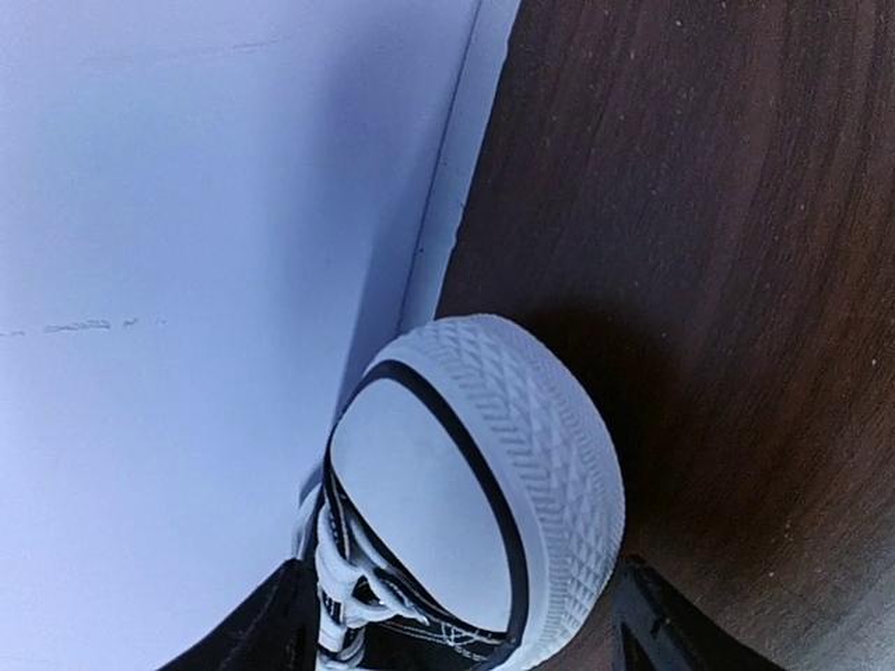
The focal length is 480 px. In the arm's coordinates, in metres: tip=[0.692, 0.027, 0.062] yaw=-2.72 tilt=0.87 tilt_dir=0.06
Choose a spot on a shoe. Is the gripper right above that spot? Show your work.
Shoe: pixel (462, 524)
Spot straight below the gripper: (462, 586)
Gap right in the picture ~ 0.006 m
Gap up in the picture ~ 0.021 m
Picture right, in the arm's axes = (cos(yaw), sin(yaw)) = (cos(-2.72), sin(-2.72)) = (-0.912, -0.409)
Picture up, in the arm's axes = (-sin(yaw), cos(yaw)) = (0.409, -0.912)
Move = gap right * picture right + gap up * picture up = 0.006 * (-0.912, -0.409) + 0.021 * (0.409, -0.912) = (0.003, -0.022) m
New position = tip + move = (0.692, 0.027) + (0.003, -0.022) = (0.695, 0.005) m
Length of the move = sqrt(0.003**2 + (-0.022)**2) = 0.022 m
Lined up (within 0.02 m)? 0.022 >= 0.02, so no
